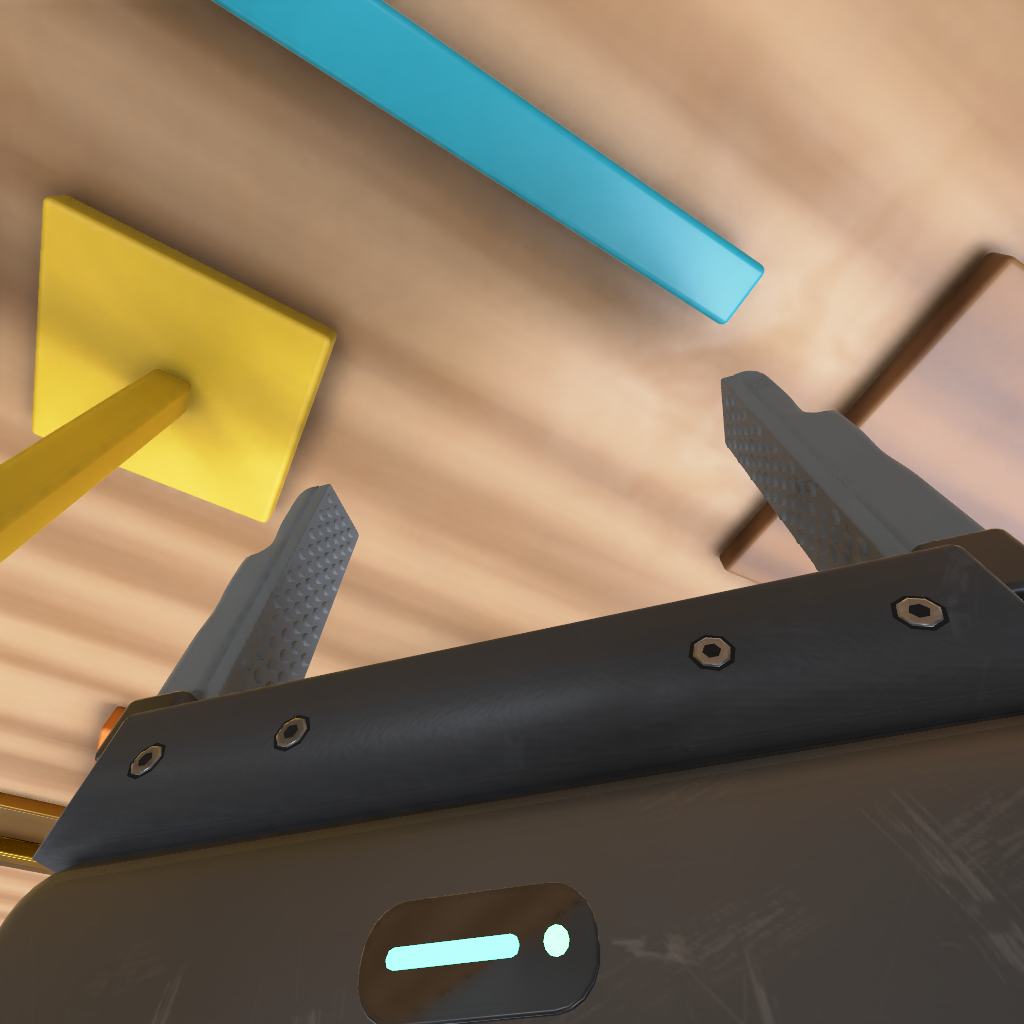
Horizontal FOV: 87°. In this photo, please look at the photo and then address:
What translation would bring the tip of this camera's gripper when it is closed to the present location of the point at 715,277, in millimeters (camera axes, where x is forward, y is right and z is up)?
(-5, 53, 51)

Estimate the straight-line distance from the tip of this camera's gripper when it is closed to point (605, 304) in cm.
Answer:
6.0

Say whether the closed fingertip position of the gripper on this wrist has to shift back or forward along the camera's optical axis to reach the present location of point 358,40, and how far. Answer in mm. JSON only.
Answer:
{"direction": "back", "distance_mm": 33}

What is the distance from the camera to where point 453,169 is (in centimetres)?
14.8

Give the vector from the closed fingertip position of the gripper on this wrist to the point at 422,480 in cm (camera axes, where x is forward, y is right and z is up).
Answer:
(5.2, -3.7, -0.2)

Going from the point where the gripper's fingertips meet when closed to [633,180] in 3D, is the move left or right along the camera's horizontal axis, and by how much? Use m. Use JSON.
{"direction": "right", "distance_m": 0.027}

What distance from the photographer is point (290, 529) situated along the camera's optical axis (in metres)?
0.137

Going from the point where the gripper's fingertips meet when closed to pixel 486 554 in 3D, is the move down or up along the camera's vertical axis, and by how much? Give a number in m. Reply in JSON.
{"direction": "down", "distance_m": 0.032}

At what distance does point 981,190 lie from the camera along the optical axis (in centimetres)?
15.1

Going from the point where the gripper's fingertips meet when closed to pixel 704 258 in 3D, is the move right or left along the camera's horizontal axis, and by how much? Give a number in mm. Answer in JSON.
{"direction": "right", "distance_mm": 49}

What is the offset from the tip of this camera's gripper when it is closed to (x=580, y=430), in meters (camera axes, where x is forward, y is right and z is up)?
(0.040, 0.021, 0.015)

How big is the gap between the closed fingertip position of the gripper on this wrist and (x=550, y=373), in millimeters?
44

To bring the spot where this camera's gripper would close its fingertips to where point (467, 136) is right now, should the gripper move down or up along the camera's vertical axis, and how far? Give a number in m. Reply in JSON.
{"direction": "up", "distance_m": 0.077}

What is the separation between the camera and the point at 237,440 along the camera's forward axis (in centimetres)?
18.3

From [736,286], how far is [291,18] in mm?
123

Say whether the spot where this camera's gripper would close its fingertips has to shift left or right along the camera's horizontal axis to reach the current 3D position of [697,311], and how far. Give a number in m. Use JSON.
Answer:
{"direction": "right", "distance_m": 0.055}

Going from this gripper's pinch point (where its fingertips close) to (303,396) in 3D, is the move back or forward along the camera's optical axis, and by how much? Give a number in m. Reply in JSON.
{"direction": "forward", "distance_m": 0.022}

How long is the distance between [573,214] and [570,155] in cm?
1.3

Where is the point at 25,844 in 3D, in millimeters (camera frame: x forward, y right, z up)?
(342, -312, -213)

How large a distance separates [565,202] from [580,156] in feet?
0.034
